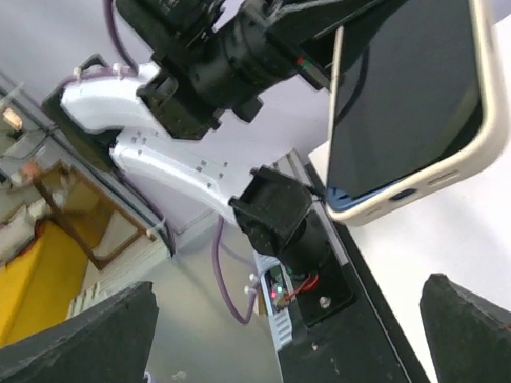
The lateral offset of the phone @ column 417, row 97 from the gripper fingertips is 4.7 cm right.
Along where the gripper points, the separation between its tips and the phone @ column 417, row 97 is 6.2 cm.
